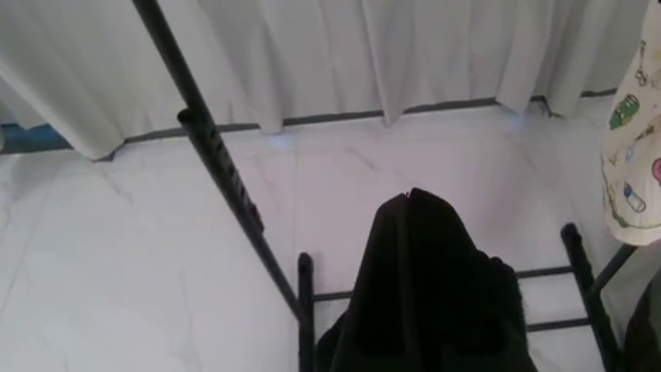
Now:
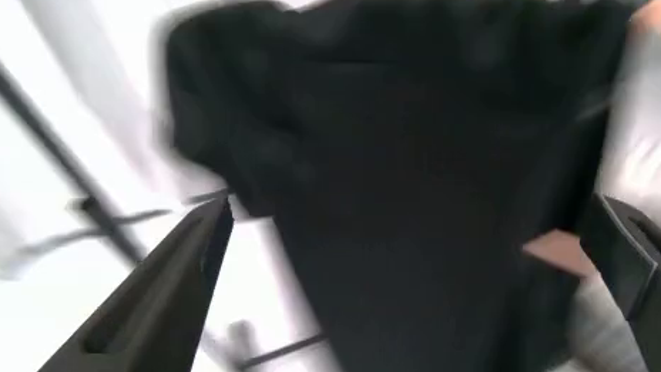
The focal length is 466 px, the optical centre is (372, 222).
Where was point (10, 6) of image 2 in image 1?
out of view
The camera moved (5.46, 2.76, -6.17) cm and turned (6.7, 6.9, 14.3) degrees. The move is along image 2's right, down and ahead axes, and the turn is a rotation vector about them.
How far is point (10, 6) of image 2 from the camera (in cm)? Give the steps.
Match in image 1: out of view, so can't triangulate
Depth ≈ 99.3 cm
